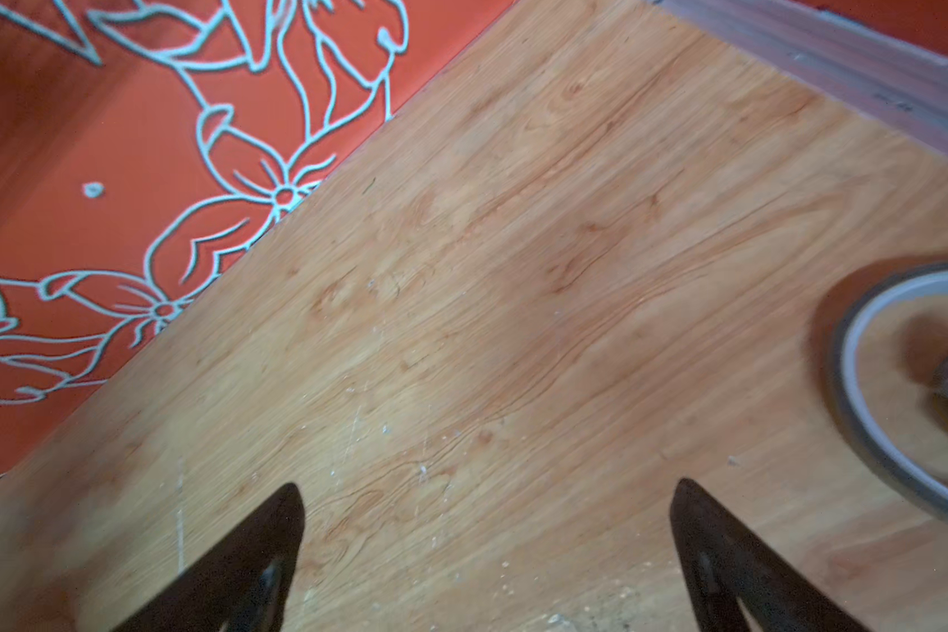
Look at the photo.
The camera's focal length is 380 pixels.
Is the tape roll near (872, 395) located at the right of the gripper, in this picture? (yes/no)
Yes.
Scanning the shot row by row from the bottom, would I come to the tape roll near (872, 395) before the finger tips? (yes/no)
No.
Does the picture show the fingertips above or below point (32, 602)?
Above.
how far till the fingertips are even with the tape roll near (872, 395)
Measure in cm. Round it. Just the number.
6
